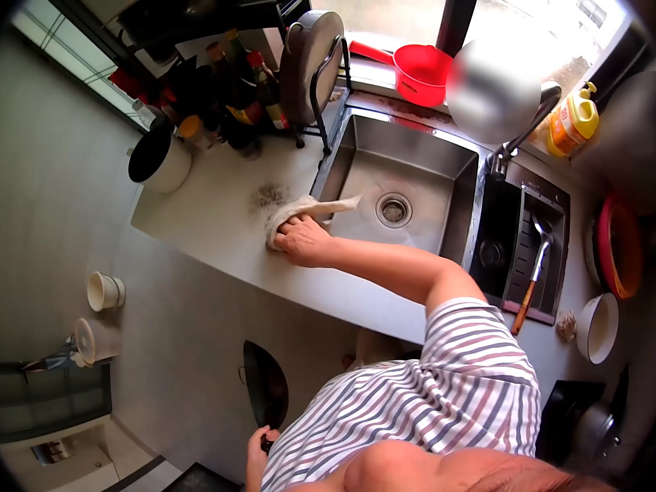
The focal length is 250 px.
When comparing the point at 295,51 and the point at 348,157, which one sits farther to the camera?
the point at 348,157

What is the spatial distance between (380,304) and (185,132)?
66.6 cm

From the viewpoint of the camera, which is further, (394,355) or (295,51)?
(394,355)

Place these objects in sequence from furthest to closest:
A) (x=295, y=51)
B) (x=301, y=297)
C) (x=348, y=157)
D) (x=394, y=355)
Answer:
(x=348, y=157)
(x=394, y=355)
(x=301, y=297)
(x=295, y=51)

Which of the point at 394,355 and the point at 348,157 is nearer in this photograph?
the point at 394,355

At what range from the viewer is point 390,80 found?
57.1 cm

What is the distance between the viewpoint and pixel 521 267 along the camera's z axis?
0.545 m

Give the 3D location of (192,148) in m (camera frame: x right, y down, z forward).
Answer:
(-0.404, -0.294, 0.637)

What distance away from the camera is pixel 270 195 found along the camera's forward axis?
59.6 cm

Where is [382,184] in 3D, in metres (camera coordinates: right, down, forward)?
(0.173, -0.193, 0.770)

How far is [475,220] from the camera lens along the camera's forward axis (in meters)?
0.531

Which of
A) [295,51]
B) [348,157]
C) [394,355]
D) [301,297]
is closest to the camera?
[295,51]

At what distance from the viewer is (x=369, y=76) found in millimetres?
589

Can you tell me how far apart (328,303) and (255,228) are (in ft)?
0.804

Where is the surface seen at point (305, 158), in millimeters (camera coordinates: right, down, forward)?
(-56, -218, 601)

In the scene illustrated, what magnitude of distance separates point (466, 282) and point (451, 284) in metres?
0.026

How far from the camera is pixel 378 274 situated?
0.383 m

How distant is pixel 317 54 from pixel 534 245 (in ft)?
2.530

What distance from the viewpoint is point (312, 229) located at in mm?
456

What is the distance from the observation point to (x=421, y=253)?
0.385 m

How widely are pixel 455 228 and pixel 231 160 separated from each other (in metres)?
0.639

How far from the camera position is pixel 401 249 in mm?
399

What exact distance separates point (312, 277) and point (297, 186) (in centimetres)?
22.0
